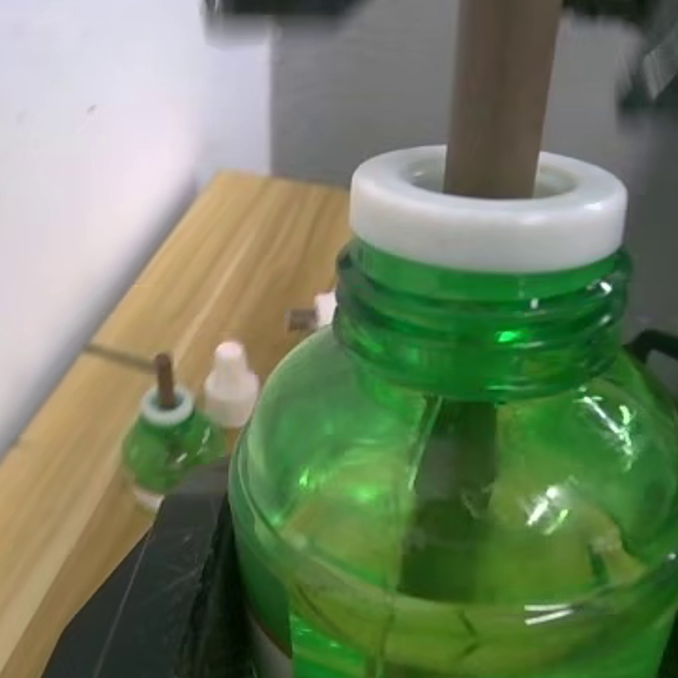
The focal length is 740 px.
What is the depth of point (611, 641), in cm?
6.4
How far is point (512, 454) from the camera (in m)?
0.06
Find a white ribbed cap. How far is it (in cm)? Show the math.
Location: (568, 227)
Endpoints: (350, 201), (625, 220)
Size in pixels = √((625 - 350)² + (220 - 201)²) = 276 px
Physical size ≈ 2.3 cm
Depth = focal length · physical size / size in pixels = 740 · 2.3 / 276 = 6.2 cm
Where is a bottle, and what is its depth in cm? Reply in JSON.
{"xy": [501, 456], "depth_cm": 6.3}
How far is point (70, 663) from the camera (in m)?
0.06
